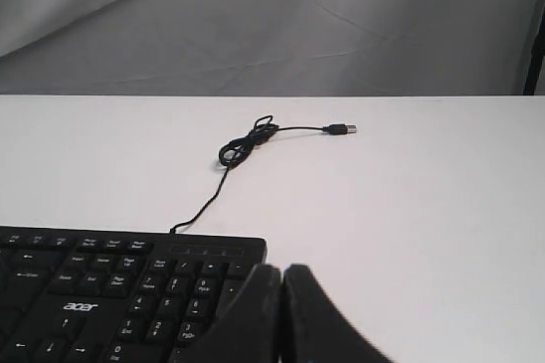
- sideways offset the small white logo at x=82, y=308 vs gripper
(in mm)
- Maybe 116 mm left.
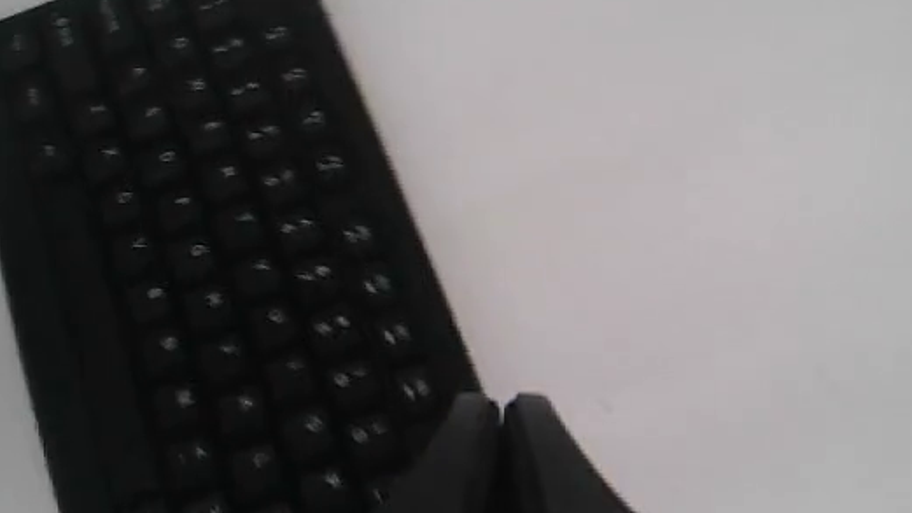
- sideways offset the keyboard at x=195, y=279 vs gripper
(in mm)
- Maybe 101 mm left.
